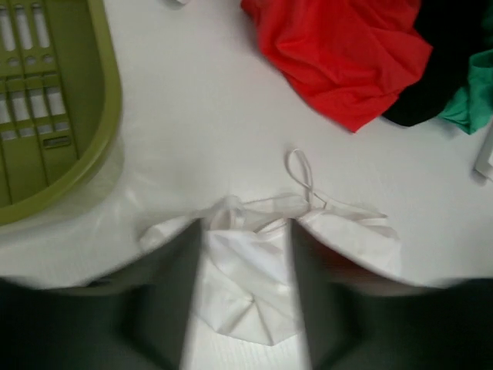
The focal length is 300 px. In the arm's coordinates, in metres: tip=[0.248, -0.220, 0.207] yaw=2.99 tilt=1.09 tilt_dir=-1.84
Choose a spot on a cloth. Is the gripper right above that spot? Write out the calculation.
Cloth: pixel (348, 54)
Spot straight below the gripper: (207, 238)
Gap right in the picture ≈ 0.160 m
Gap up in the picture ≈ 0.221 m
Picture right, in the arm's axes = (cos(yaw), sin(yaw)) = (cos(2.99), sin(2.99)) = (-0.989, 0.151)
Picture up, in the arm's axes = (-sin(yaw), cos(yaw)) = (-0.151, -0.989)
Move = gap right * picture right + gap up * picture up = 0.160 * (-0.989, 0.151) + 0.221 * (-0.151, -0.989) = (-0.192, -0.194) m
Target = tip + move = (0.248, -0.220) + (-0.192, -0.194) = (0.056, -0.414) m
Length of the move = sqrt((-0.192)^2 + (-0.194)^2) = 0.273 m
Lined up (within 0.02 m)? 0.273 >= 0.02, so no
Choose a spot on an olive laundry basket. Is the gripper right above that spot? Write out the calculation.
Olive laundry basket: pixel (60, 90)
Spot straight below the gripper: (207, 238)
Gap right in the picture ≈ -0.158 m
Gap up in the picture ≈ 0.147 m
Picture right, in the arm's axes = (cos(yaw), sin(yaw)) = (cos(2.99), sin(2.99)) = (-0.989, 0.151)
Picture up, in the arm's axes = (-sin(yaw), cos(yaw)) = (-0.151, -0.989)
Move = gap right * picture right + gap up * picture up = -0.158 * (-0.989, 0.151) + 0.147 * (-0.151, -0.989) = (0.134, -0.169) m
Target = tip + move = (0.248, -0.220) + (0.134, -0.169) = (0.382, -0.389) m
Length of the move = sqrt(0.134^2 + (-0.169)^2) = 0.216 m
Lined up (within 0.02 m)? 0.216 >= 0.02, so no
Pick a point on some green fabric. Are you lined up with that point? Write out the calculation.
Green fabric: pixel (470, 109)
Spot straight below the gripper: (207, 238)
Gap right in the picture ≈ 0.339 m
Gap up in the picture ≈ 0.170 m
Picture right, in the arm's axes = (cos(yaw), sin(yaw)) = (cos(2.99), sin(2.99)) = (-0.989, 0.151)
Picture up, in the arm's axes = (-sin(yaw), cos(yaw)) = (-0.151, -0.989)
Move = gap right * picture right + gap up * picture up = 0.339 * (-0.989, 0.151) + 0.170 * (-0.151, -0.989) = (-0.361, -0.117) m
Target = tip + move = (0.248, -0.220) + (-0.361, -0.117) = (-0.113, -0.337) m
Length of the move = sqrt((-0.361)^2 + (-0.117)^2) = 0.379 m
Lined up (within 0.02 m)? 0.379 >= 0.02, so no
